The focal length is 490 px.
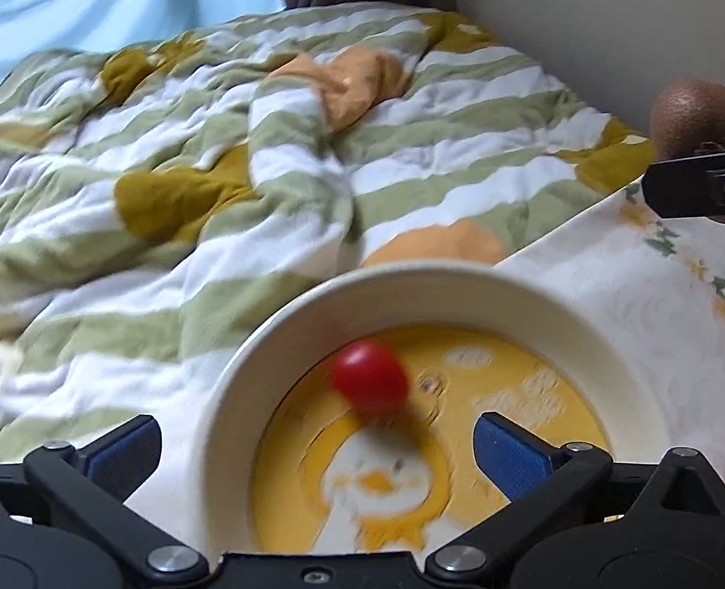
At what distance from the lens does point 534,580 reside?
55mm

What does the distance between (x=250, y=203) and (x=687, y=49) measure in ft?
2.506

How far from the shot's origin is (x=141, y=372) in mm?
398

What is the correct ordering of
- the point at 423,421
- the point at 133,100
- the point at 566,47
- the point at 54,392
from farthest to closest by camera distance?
1. the point at 566,47
2. the point at 133,100
3. the point at 54,392
4. the point at 423,421

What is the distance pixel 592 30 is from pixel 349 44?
1.600ft

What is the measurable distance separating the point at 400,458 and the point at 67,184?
21.28 inches

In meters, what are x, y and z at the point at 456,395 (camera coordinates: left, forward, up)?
(-0.042, 0.209, -0.044)

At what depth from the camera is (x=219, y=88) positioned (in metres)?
0.704

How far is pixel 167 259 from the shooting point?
49.7cm

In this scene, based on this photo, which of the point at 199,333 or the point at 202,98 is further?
the point at 202,98

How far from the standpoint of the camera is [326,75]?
684 millimetres

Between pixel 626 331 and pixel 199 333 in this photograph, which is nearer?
pixel 626 331

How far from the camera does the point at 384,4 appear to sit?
101.8 centimetres

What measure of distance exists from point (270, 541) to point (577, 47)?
40.41 inches

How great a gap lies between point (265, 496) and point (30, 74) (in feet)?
3.270

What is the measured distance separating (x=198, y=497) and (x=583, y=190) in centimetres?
49.0

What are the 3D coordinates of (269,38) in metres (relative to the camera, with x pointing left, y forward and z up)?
(0.169, 0.834, 0.494)

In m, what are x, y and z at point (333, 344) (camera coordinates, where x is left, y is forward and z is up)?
(0.013, 0.214, -0.022)

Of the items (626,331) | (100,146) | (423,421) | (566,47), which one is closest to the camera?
(423,421)

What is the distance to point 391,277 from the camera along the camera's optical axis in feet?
0.712

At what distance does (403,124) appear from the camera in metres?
0.680

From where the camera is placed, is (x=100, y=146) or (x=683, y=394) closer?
(x=683, y=394)

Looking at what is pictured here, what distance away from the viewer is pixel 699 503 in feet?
0.245
